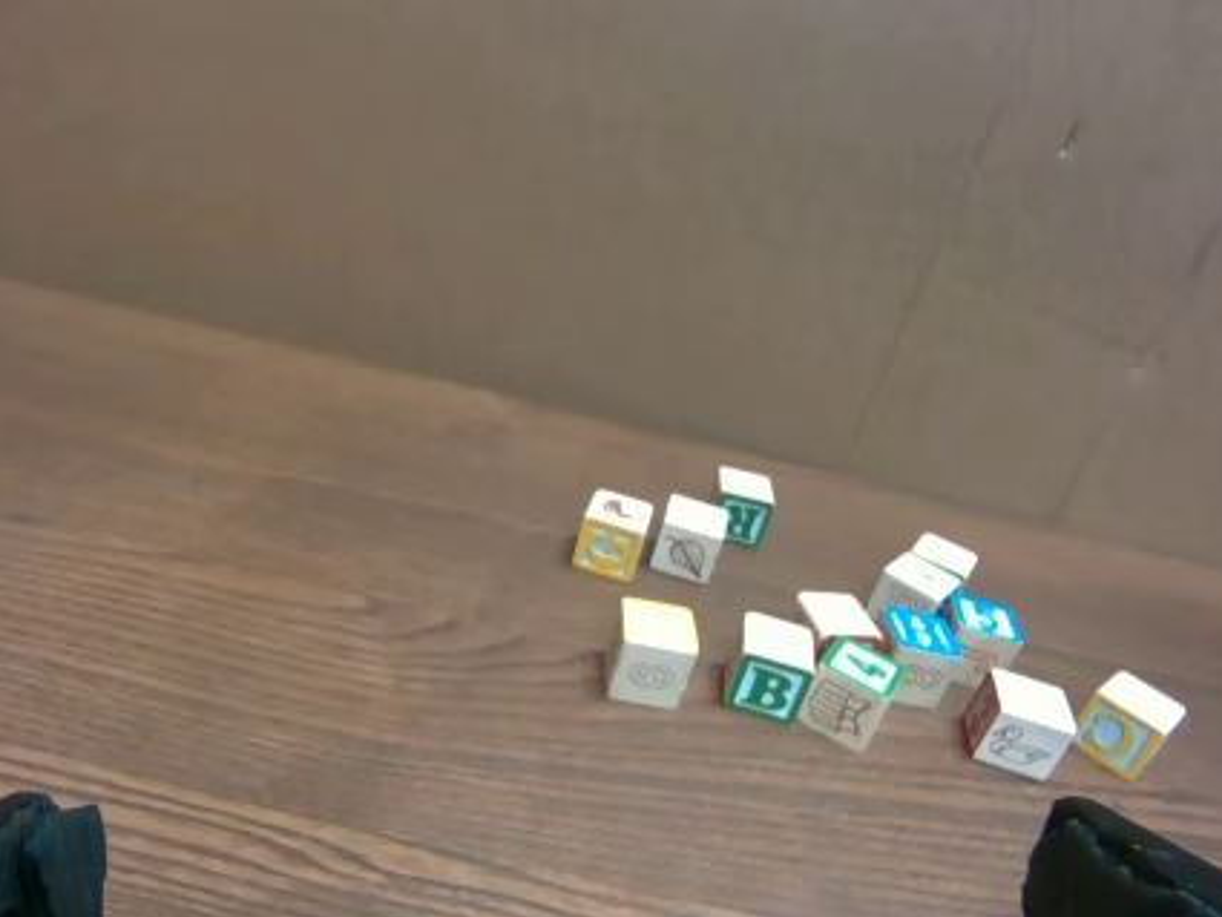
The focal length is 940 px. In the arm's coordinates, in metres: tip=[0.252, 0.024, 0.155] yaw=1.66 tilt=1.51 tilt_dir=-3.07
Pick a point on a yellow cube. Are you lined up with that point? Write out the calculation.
Yellow cube: pixel (1131, 714)
Spot straight below the gripper: below the image
Gap right in the image ≈ 0.294 m
Gap up in the image ≈ 0.236 m
Image right, in the arm's axes = (cos(yaw), sin(yaw)) = (cos(1.66), sin(1.66)) = (-0.089, 0.996)
Image up, in the arm's axes = (-sin(yaw), cos(yaw)) = (-0.996, -0.089)
Move = gap right · image right + gap up · image up = 0.294 · (-0.089, 0.996) + 0.236 · (-0.996, -0.089) = (-0.261, 0.272) m
Target = tip + move = (0.252, 0.024) + (-0.261, 0.272) = (-0.009, 0.296) m
Distance to move = √((-0.261)² + 0.272²) = 0.377 m
Lined up (within 0.02 m)? 0.377 ≥ 0.02, so no
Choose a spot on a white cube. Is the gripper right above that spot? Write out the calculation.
White cube: pixel (1016, 722)
Spot straight below the gripper: below the image
Gap right in the image ≈ 0.235 m
Gap up in the image ≈ 0.221 m
Image right, in the arm's axes = (cos(yaw), sin(yaw)) = (cos(1.66), sin(1.66)) = (-0.089, 0.996)
Image up, in the arm's axes = (-sin(yaw), cos(yaw)) = (-0.996, -0.089)
Move = gap right · image right + gap up · image up = 0.235 · (-0.089, 0.996) + 0.221 · (-0.996, -0.089) = (-0.241, 0.214) m
Target = tip + move = (0.252, 0.024) + (-0.241, 0.214) = (0.011, 0.238) m
Distance to move = √((-0.241)² + 0.214²) = 0.322 m
Lined up (within 0.02 m)? 0.322 ≥ 0.02, so no
